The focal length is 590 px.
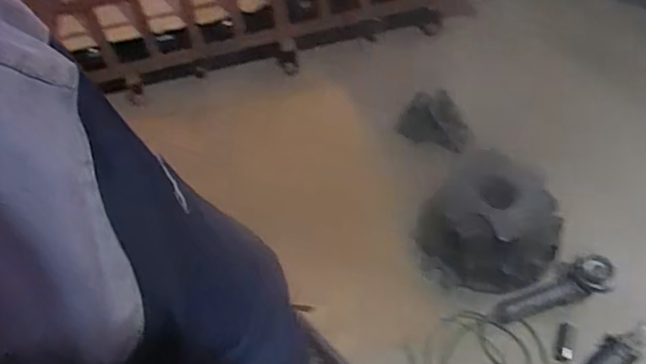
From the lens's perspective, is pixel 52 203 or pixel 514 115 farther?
pixel 514 115

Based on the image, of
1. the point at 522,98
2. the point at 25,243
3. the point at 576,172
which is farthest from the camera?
the point at 522,98

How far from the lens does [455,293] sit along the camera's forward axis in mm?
1444

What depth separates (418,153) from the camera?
1726mm

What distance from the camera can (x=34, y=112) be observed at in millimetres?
197

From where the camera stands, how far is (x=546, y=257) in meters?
1.402

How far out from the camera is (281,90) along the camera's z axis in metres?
2.037

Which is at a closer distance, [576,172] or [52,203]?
[52,203]

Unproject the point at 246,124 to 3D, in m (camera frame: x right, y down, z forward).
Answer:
(-0.253, -0.192, 1.944)

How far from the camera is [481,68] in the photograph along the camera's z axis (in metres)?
2.034

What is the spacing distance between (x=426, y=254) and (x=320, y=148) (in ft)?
1.673

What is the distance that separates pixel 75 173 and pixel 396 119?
1694 mm

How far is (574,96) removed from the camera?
194.7 cm

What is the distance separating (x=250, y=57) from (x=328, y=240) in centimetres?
77.0

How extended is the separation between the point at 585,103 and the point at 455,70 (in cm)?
43.7

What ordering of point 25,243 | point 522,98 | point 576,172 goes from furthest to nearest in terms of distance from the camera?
point 522,98
point 576,172
point 25,243

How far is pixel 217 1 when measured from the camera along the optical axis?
1928mm

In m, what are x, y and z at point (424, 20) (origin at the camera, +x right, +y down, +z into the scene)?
(0.352, -0.557, 2.033)

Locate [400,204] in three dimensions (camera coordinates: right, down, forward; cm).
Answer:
(21.2, 6.1, 161.3)

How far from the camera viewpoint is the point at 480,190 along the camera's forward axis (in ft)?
4.824

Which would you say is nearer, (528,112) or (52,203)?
(52,203)

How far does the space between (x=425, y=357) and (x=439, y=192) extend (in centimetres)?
41.2

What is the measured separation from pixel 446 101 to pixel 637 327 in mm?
804
